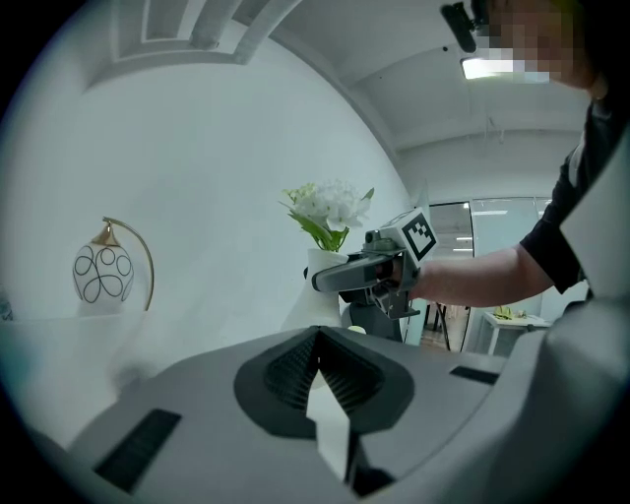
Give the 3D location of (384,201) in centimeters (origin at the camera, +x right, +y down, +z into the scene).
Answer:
(64.4, -48.7, 128.7)

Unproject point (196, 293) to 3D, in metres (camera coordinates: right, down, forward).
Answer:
(-0.346, 0.119, 0.355)

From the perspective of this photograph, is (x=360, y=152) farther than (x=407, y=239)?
Yes

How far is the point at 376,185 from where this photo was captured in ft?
3.859

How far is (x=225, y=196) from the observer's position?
41.1cm

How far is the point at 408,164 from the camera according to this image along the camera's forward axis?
2.081 m

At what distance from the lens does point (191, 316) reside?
340mm

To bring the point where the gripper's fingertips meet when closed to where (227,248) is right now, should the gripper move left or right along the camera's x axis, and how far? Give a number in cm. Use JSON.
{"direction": "left", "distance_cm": 28.1}

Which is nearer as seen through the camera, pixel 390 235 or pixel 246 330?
pixel 390 235

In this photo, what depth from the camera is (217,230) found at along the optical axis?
0.398m

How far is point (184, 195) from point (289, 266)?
0.433m

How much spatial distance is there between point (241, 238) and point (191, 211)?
0.174 m

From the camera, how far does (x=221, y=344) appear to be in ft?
1.298

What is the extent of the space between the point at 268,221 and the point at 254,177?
0.550 ft

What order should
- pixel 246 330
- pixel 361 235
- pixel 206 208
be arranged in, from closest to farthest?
pixel 206 208
pixel 246 330
pixel 361 235

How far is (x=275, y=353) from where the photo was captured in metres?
0.065

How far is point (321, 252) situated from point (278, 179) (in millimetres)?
475

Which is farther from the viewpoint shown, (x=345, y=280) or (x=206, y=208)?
(x=206, y=208)

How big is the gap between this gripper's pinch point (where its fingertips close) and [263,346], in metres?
0.053

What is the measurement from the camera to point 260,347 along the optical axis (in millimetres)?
71

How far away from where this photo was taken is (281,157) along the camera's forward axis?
1.781ft

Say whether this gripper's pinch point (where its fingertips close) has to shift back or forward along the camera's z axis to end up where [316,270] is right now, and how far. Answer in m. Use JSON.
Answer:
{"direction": "forward", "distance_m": 0.087}

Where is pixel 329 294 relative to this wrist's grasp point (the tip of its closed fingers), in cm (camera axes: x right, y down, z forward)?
(1.0, 0.2, 8.2)

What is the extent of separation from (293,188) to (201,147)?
37.3 centimetres

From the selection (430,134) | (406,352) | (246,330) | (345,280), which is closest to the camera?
(406,352)

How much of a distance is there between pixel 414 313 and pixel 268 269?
0.459m

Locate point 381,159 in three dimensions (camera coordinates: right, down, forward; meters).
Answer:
(0.670, -0.953, 1.306)
